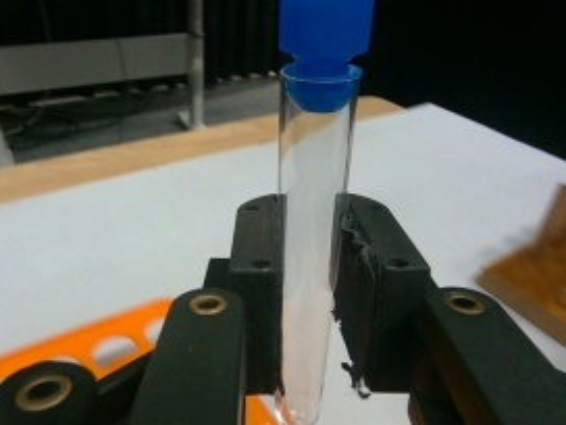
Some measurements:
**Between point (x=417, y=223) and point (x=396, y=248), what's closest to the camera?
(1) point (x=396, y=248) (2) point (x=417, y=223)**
(1)

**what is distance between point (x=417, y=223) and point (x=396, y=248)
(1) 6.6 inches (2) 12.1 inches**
(2)

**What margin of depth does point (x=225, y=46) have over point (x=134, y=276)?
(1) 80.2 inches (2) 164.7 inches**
(1)

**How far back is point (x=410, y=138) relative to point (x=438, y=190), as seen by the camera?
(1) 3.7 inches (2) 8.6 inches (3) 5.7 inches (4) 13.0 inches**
(1)

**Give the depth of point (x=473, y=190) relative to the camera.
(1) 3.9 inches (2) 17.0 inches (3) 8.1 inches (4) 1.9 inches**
(2)

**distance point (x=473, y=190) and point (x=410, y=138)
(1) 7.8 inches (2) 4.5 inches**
(2)

